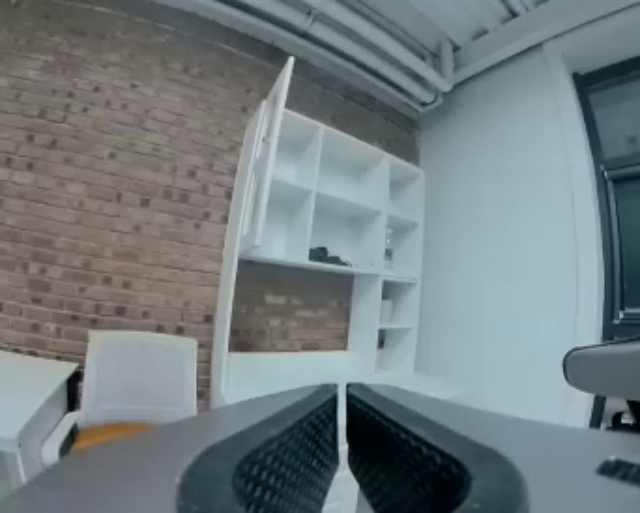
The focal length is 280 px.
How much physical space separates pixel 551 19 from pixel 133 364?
9.344 ft

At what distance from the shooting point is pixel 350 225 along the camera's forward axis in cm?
159.9

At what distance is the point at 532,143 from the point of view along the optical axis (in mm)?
1312

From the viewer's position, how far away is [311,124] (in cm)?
124.2

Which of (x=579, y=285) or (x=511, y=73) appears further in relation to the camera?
(x=511, y=73)

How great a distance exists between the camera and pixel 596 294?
963 mm

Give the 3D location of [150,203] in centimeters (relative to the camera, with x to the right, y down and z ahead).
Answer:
(-75.2, -23.2, 115.5)

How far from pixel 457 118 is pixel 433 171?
0.434 meters

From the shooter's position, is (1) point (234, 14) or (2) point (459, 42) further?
(2) point (459, 42)

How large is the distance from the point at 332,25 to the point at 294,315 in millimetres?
1667

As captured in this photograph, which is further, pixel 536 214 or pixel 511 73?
pixel 511 73

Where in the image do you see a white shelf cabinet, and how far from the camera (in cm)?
(350,219), 159.2 cm

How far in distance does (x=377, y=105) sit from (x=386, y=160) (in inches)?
29.45

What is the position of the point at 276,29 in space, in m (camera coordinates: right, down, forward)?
(-0.270, -1.284, 1.340)

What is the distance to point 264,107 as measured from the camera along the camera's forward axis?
109.8cm

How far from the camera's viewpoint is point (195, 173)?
126.1 centimetres

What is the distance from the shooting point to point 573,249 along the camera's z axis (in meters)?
1.085

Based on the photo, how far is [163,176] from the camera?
118.6cm
